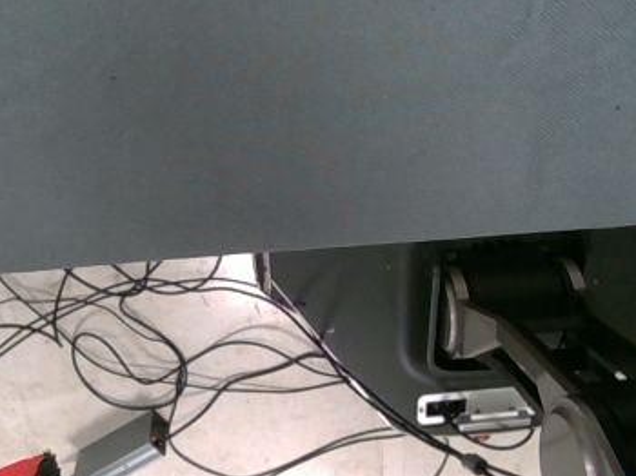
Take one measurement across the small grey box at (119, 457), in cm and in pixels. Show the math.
True size ≈ 9.7 cm
Endpoints: (106, 435), (129, 473)
Size in the image = √((129 − 106)² + (473 − 435)²) = 44 px
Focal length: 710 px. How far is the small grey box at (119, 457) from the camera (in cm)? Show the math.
Distance = focal length × true size ÷ size in the image = 710 × 9.7 ÷ 44 = 156.5 cm
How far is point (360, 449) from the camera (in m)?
1.572
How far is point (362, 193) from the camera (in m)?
0.239
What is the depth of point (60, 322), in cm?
133.4
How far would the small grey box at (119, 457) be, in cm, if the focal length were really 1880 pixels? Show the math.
Distance = focal length × true size ÷ size in the image = 1880 × 9.7 ÷ 44 = 414.5 cm
